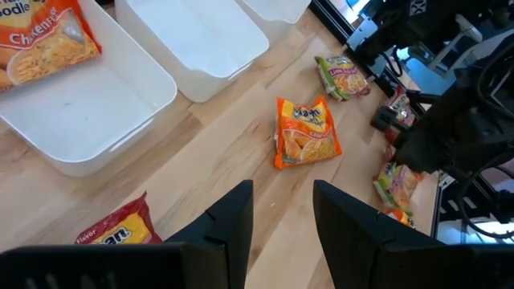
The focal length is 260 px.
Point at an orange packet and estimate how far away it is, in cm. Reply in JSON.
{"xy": [306, 136], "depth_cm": 42.3}
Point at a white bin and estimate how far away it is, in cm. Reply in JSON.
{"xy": [81, 112], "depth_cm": 29.8}
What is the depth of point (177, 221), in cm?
31.4
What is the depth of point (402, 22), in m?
0.56
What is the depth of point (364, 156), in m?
0.55
